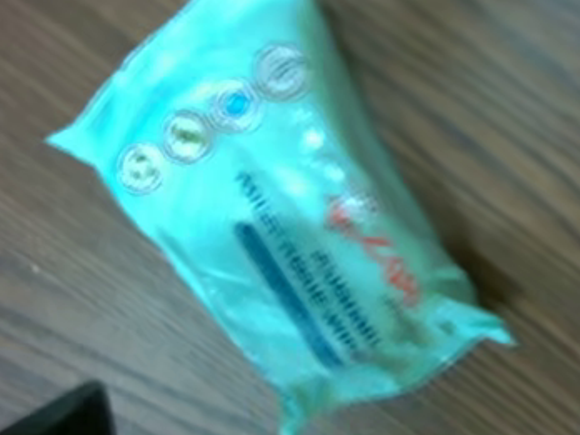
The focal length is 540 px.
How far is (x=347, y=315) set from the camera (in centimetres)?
14.3

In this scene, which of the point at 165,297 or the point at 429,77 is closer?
the point at 429,77

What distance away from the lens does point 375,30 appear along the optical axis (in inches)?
6.01

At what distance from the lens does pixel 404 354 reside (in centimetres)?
14.9

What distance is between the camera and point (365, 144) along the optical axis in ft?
0.490

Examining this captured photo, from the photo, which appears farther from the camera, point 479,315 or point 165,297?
point 165,297

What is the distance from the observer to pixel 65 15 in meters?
0.173

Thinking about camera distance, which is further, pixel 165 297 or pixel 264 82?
pixel 165 297

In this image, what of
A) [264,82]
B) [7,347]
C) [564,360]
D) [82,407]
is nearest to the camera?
[82,407]

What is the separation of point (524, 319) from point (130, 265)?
132 millimetres

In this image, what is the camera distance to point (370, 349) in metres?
0.146

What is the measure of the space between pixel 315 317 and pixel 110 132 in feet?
0.242

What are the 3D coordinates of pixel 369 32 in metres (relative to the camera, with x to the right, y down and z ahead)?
(0.023, -0.053, 0.153)

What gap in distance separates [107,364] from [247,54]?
0.129 m

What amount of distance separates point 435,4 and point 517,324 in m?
0.100

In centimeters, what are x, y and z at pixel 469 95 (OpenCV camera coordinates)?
(5.2, -3.5, 15.1)

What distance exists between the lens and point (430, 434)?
183 millimetres

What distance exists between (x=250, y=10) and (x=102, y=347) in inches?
5.23

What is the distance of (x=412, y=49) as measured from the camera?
0.152m

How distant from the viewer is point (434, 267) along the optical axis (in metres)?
0.146

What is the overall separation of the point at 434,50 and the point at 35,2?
12.3 cm

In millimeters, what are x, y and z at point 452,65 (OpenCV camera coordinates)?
(47, -43, 150)

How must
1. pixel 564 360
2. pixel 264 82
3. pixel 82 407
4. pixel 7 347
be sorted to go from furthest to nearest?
pixel 7 347
pixel 564 360
pixel 264 82
pixel 82 407
